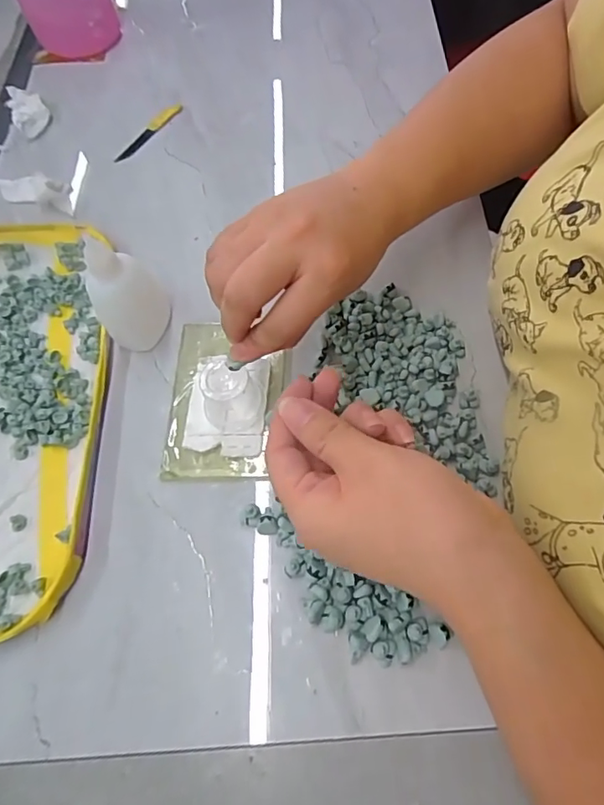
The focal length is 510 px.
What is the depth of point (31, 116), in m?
0.44
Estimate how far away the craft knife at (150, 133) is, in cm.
44.3
